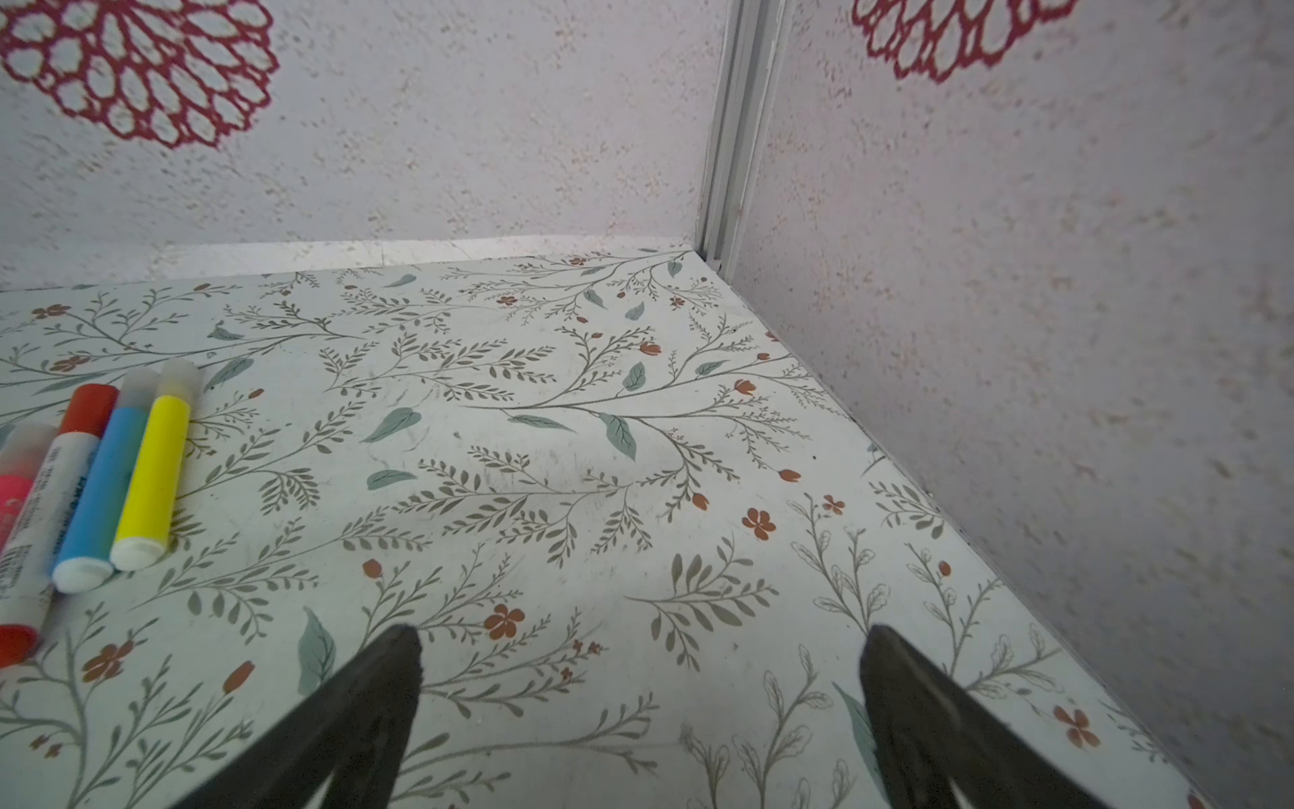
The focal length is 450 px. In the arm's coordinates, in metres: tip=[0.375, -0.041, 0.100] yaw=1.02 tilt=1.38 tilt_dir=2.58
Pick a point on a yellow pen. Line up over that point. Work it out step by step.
Yellow pen: pixel (141, 541)
Where the gripper would land: (623, 785)
Offset right in the picture ≈ -0.200 m
Offset up in the picture ≈ 0.070 m
Picture right, in the arm's axes = (cos(yaw), sin(yaw)) = (cos(1.02), sin(1.02)) = (0.523, 0.852)
Picture up, in the arm's axes = (-sin(yaw), cos(yaw)) = (-0.852, 0.523)
Move = offset right * picture right + offset up * picture up = -0.200 * (0.523, 0.852) + 0.070 * (-0.852, 0.523) = (-0.164, -0.134) m
Target = tip + move = (0.375, -0.041) + (-0.164, -0.134) = (0.211, -0.175) m
Length of the move = sqrt((-0.164)^2 + (-0.134)^2) = 0.212 m
Lined up already (within 0.02 m)? 0.212 >= 0.02, so no
